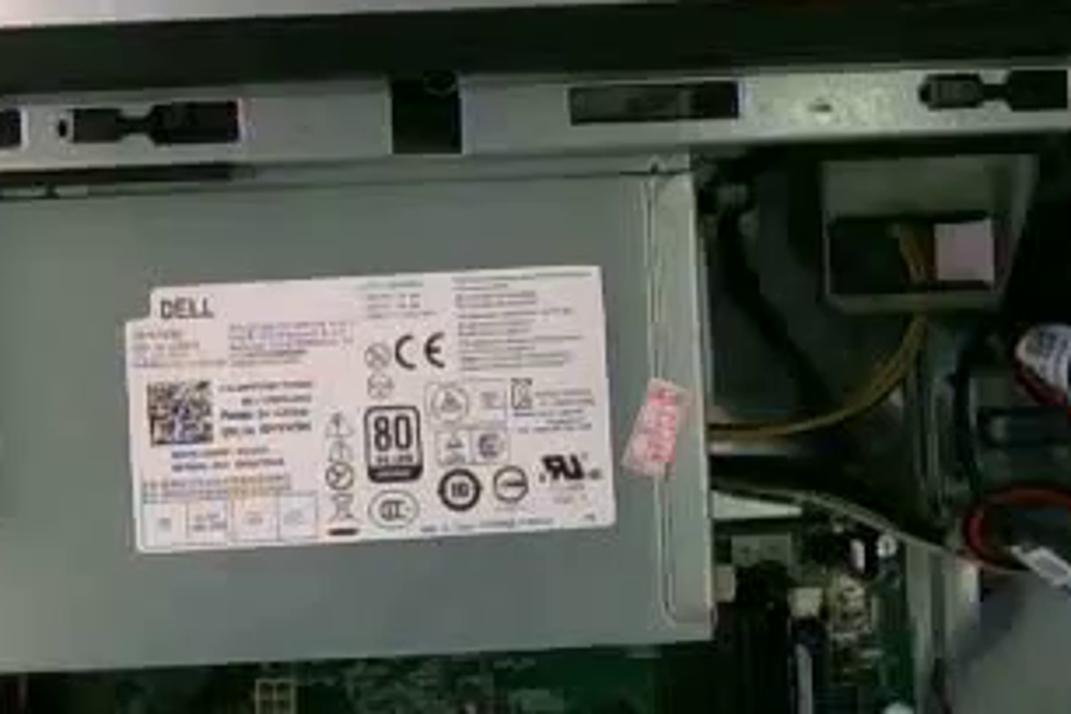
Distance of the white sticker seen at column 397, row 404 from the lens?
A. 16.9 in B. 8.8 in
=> B.
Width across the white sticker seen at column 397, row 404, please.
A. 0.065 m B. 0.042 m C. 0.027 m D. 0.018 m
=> B.
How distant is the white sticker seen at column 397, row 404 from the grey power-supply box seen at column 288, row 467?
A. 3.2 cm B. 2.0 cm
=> B.
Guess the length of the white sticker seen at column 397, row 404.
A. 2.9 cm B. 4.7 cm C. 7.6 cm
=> C.
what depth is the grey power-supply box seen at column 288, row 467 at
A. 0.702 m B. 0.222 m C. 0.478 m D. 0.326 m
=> B.
